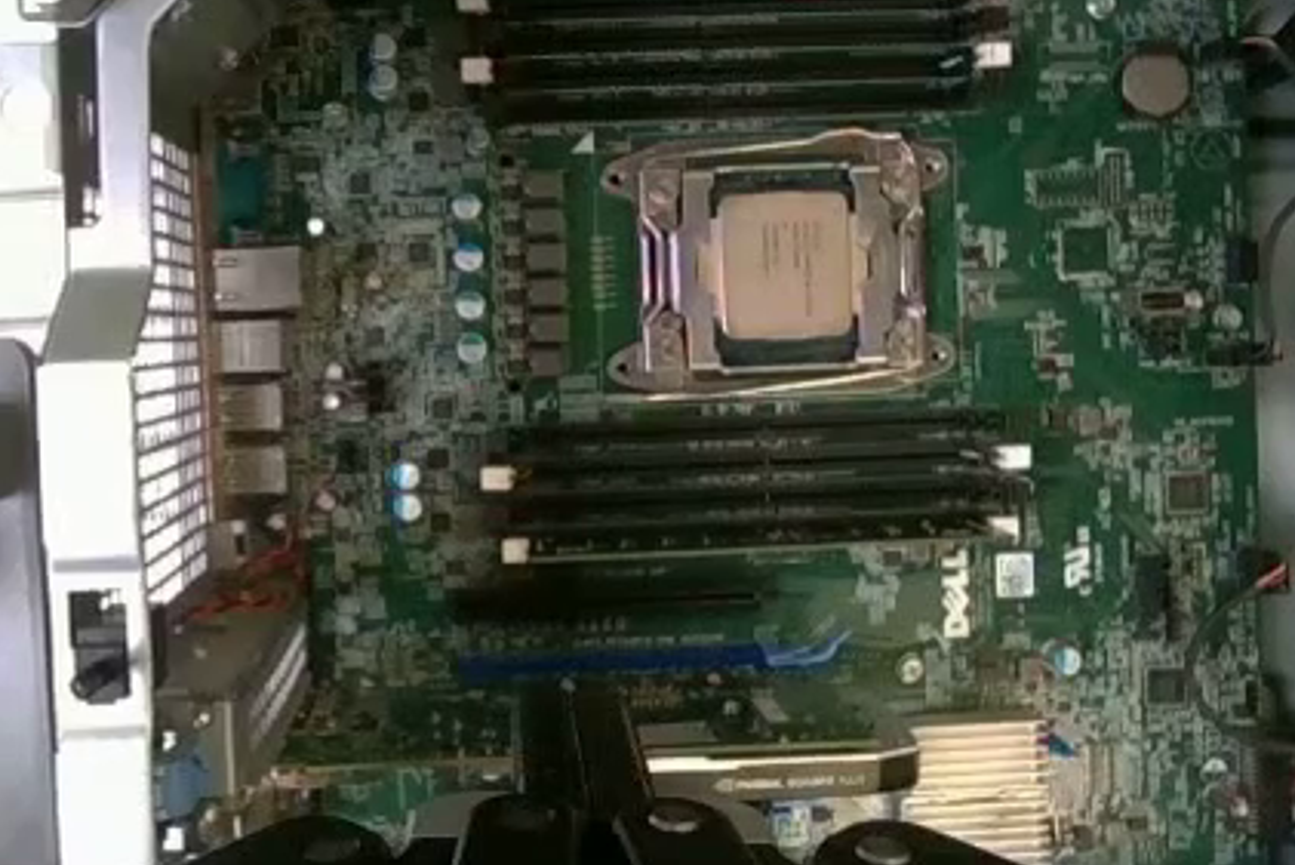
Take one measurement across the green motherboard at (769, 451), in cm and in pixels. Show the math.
Real size ≈ 28.6 cm
Endpoints: (284, 457), (1253, 446)
Size in pixels = √((1253 − 284)² + (457 − 446)²) = 969 px
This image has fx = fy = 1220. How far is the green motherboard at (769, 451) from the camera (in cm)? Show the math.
Depth = focal length × real size / size in pixels = 1220 × 28.6 / 969 = 36.0 cm
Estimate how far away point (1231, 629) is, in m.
0.356
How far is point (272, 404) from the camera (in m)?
0.344
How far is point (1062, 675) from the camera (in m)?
0.357
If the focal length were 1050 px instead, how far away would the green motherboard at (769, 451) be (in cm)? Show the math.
Depth = focal length × real size / size in pixels = 1050 × 28.6 / 969 = 31.0 cm
